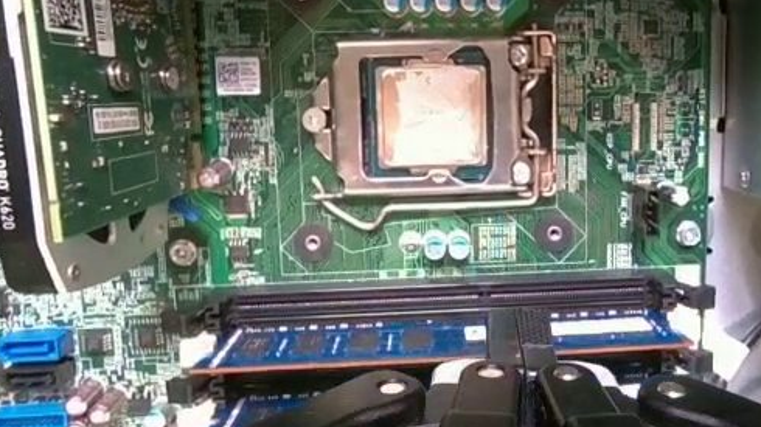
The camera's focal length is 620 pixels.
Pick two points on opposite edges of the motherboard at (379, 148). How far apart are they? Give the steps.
Actual size ≈ 17.5 cm
Edges: (36, 148), (705, 148)
Apparent size = 705 − 36 = 669 px
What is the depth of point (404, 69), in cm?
18.0
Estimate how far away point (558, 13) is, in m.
0.18
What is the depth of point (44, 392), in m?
0.18
